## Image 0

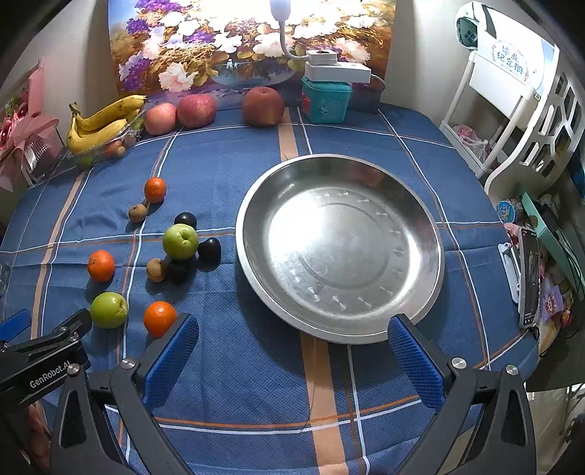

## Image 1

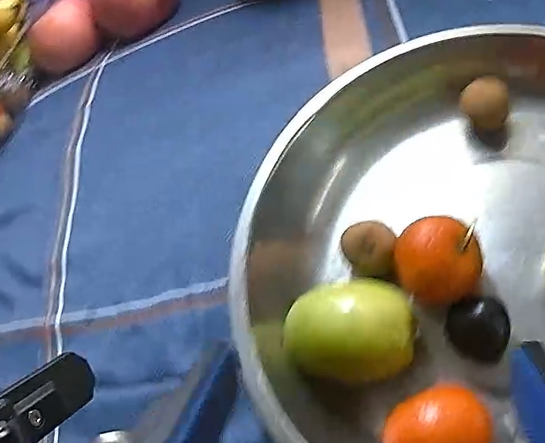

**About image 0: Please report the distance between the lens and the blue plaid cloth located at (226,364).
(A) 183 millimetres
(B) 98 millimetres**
(A)

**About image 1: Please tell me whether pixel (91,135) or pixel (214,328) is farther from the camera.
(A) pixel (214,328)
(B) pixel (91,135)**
(B)

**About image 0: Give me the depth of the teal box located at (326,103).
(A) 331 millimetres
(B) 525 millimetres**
(A)

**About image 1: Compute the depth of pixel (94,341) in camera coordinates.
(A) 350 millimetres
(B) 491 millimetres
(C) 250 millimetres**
(C)

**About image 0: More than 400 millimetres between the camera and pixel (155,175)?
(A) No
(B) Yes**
(A)

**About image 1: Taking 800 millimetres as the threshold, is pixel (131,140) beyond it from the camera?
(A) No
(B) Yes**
(A)

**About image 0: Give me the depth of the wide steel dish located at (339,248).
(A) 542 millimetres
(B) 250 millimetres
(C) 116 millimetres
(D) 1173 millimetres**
(B)

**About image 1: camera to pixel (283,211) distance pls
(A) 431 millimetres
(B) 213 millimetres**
(B)

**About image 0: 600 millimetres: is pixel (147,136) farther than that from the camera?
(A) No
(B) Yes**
(A)

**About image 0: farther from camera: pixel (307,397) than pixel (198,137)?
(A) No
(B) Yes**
(A)

